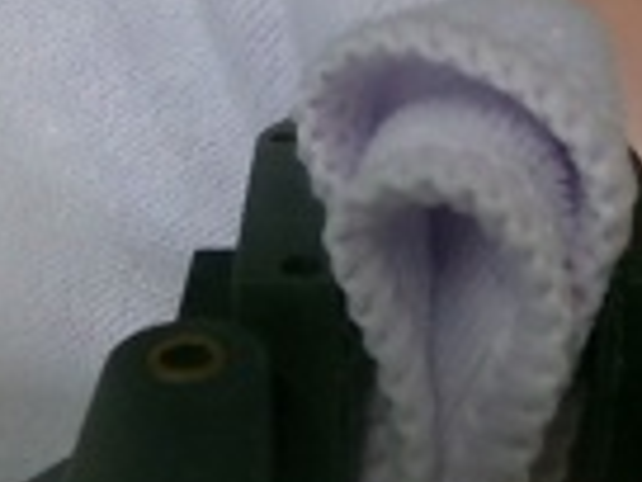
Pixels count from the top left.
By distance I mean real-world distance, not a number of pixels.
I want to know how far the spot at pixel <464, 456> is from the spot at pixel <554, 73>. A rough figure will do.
0.03 metres
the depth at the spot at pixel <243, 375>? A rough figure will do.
0.07 metres
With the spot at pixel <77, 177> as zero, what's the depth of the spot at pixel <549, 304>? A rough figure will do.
-0.08 metres
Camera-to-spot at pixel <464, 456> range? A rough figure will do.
0.09 metres
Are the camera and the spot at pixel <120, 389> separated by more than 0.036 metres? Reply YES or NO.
YES
